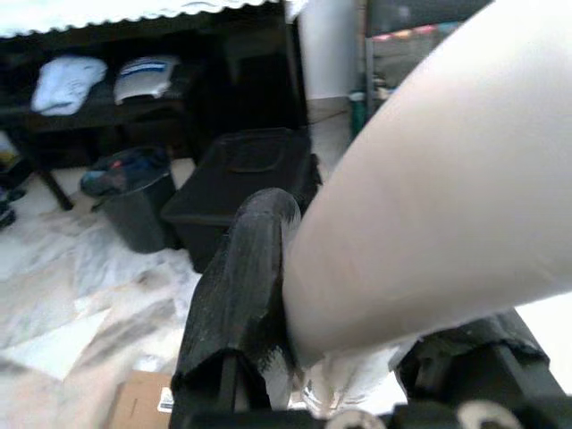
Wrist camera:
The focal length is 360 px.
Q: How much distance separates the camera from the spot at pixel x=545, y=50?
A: roughly 61 mm
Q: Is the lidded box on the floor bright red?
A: No, it's black.
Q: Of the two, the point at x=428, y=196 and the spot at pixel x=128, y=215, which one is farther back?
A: the spot at pixel x=128, y=215
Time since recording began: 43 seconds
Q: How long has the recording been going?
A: The recording has been going for 43 seconds.
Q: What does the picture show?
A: A large, smooth whitish object fills the right side in front of black gripper fingers, with a marble-look floor, dark containers and a dark table behind.
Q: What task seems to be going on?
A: Handling a smooth, whitish object
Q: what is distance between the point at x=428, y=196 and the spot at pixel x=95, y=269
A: roughly 1219 mm
